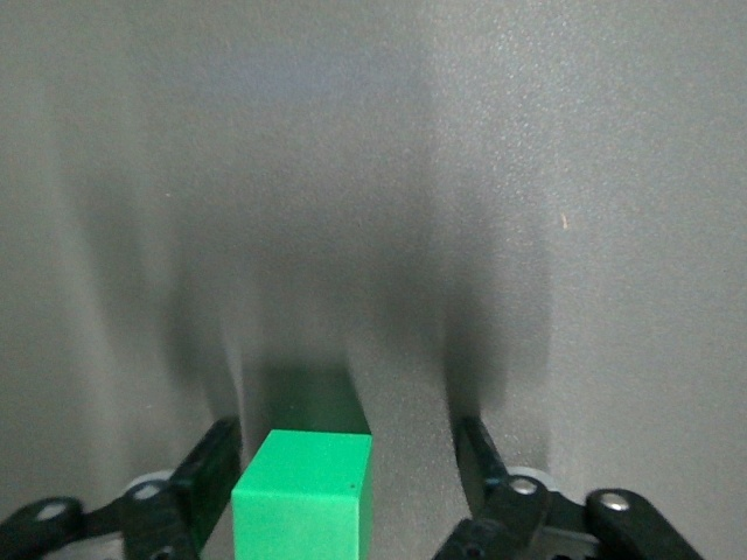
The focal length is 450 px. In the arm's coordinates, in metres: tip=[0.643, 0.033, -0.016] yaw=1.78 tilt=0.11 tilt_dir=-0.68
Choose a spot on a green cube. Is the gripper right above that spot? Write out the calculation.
Green cube: pixel (306, 496)
Going straight down, the gripper lands at: (348, 455)
Gap right in the image ≈ -0.005 m
Gap up in the image ≈ 0.014 m (as if seen from straight overhead; perspective puts the point's pixel below the landing spot)
Image right, in the arm's axes = (cos(yaw), sin(yaw)) = (cos(1.78), sin(1.78)) = (-0.208, 0.978)
Image up, in the arm's axes = (-sin(yaw), cos(yaw)) = (-0.978, -0.208)
Move = gap right * image right + gap up * image up = -0.005 * (-0.208, 0.978) + 0.014 * (-0.978, -0.208) = (-0.013, -0.008) m
New position = tip + move = (0.643, 0.033) + (-0.013, -0.008) = (0.630, 0.025) m
Distance to move = sqrt((-0.013)^2 + (-0.008)^2) = 0.015 m
Lined up (within 0.02 m)? 0.015 < 0.02, so yes
